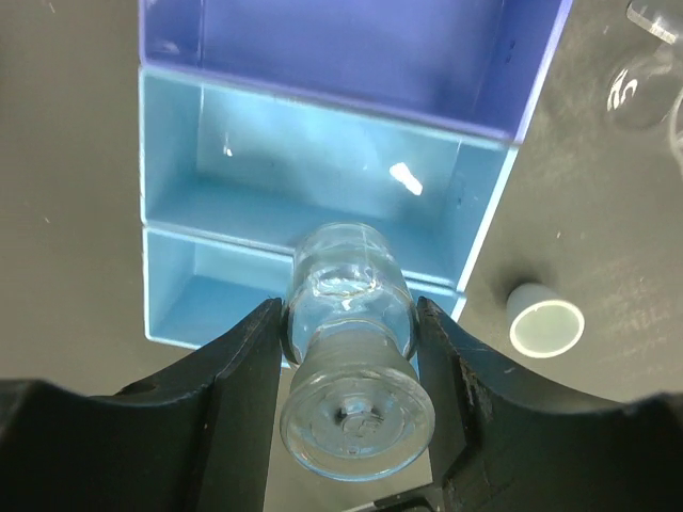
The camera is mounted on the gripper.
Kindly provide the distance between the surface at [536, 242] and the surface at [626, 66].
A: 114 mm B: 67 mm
A
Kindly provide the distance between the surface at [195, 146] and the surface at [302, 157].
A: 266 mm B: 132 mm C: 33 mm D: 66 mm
D
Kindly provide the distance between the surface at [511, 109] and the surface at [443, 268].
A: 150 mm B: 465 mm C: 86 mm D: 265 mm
C
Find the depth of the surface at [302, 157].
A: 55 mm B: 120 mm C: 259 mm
C
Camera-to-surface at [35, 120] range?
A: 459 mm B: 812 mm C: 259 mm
C
